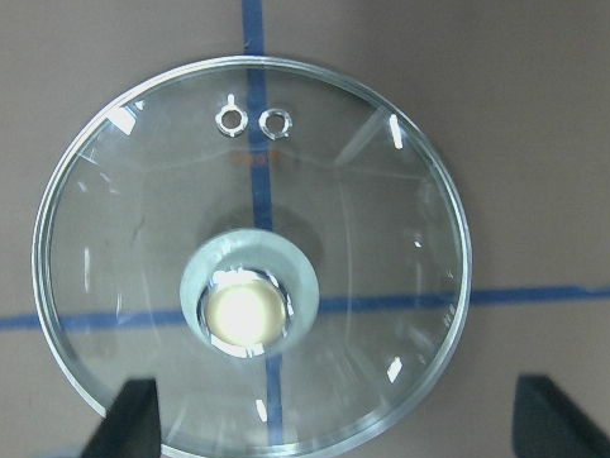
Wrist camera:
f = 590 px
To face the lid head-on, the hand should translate 35mm left and 13mm up.
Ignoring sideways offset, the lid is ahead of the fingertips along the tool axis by 146mm.
